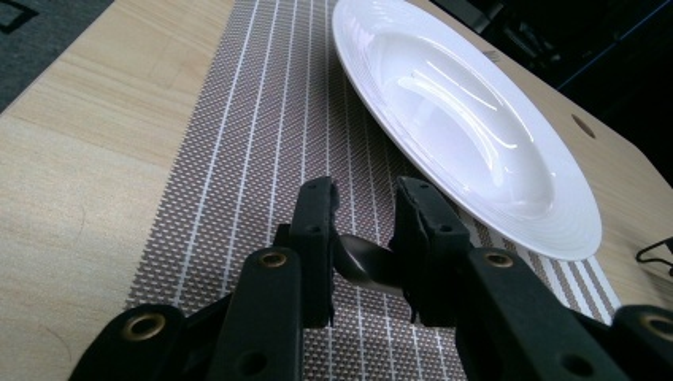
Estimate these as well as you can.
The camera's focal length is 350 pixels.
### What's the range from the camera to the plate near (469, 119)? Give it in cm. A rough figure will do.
Somewhere near 27 centimeters.

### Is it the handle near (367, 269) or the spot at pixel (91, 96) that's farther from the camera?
The spot at pixel (91, 96), it's more distant.

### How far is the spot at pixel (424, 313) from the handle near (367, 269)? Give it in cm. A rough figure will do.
It's about 2 centimeters.

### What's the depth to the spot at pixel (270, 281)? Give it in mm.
The camera is 64 millimeters from the spot at pixel (270, 281).

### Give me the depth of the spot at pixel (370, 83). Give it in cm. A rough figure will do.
18 centimeters.

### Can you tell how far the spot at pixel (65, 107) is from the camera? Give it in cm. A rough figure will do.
That's 11 centimeters.

